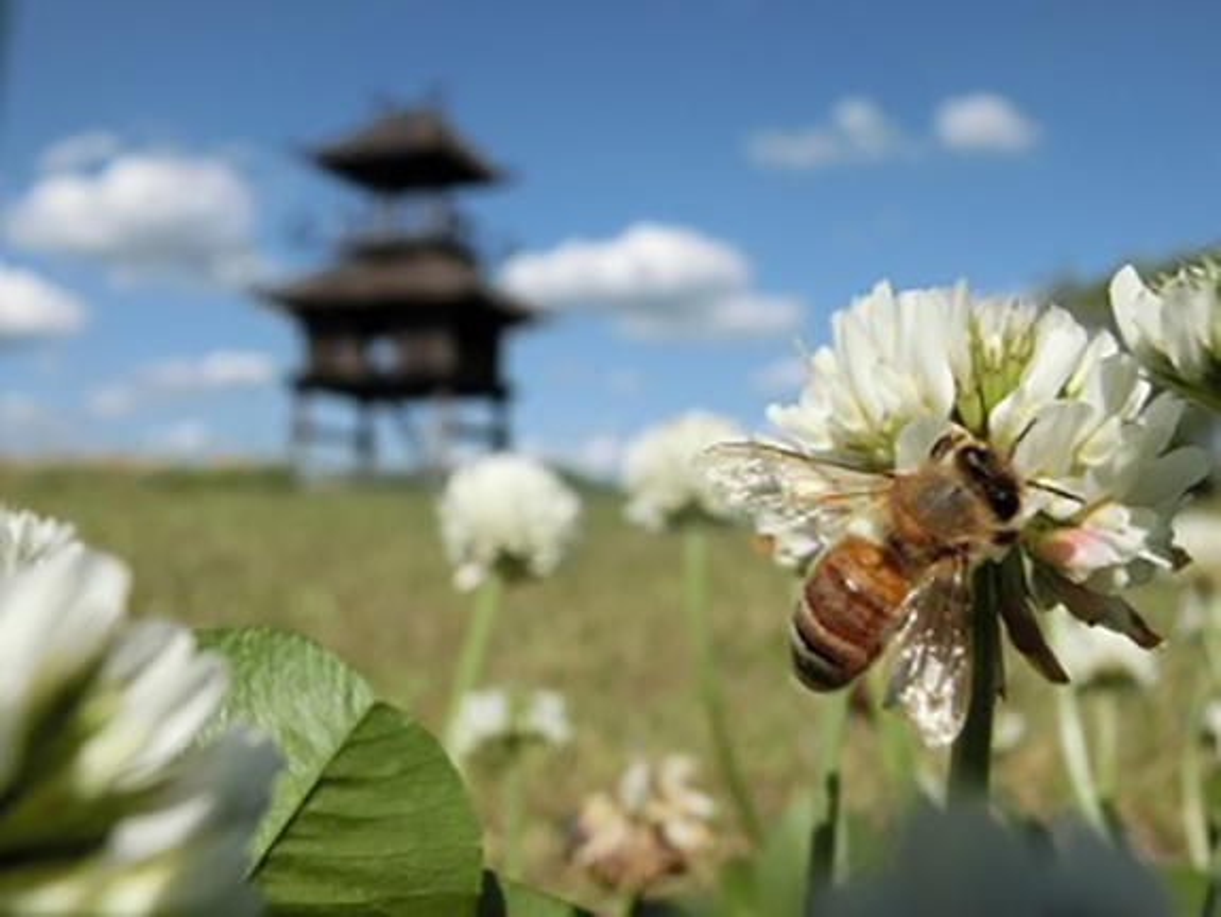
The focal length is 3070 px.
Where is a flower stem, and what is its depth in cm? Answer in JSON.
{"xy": [710, 678], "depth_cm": 42.4}
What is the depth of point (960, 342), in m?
0.24
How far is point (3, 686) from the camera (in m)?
0.16
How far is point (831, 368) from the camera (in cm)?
24.7
